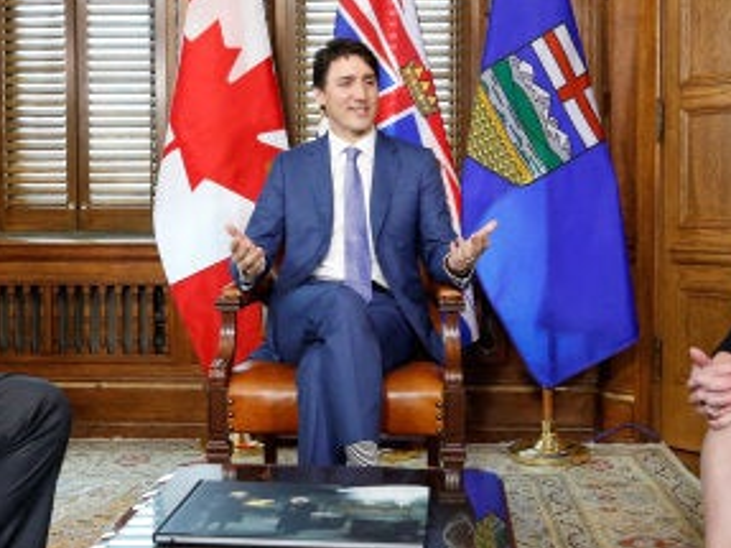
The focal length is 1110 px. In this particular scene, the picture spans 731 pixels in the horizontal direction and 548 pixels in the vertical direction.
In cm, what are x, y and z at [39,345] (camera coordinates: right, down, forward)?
(-126, 28, 427)

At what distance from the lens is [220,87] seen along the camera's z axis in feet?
12.6

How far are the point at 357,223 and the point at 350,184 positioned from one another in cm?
11

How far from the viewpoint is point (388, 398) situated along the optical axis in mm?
2714

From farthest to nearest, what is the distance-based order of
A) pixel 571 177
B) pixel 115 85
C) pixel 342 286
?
pixel 115 85 → pixel 571 177 → pixel 342 286

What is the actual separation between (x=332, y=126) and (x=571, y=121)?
38.4 inches

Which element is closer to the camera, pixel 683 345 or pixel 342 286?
pixel 342 286

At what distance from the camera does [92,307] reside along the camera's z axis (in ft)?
14.0

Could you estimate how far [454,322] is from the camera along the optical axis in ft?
8.99

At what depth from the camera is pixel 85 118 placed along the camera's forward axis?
4.43 metres

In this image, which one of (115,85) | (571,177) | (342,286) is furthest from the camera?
(115,85)

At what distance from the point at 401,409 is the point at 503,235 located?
1.21 meters

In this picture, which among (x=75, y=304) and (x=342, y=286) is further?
(x=75, y=304)

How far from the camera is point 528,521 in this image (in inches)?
123

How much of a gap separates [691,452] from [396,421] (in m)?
1.62

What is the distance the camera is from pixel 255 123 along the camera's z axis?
387cm

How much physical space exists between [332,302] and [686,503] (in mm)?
1291

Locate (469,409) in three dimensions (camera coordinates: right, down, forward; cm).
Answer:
(40, 51, 422)

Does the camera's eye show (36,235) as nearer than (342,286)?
No

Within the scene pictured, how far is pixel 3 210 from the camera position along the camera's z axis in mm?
4505

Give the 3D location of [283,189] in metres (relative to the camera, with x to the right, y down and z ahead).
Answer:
(-0.23, -0.24, 3.12)

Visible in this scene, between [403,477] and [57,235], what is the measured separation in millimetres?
2765

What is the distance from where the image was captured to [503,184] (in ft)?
12.3
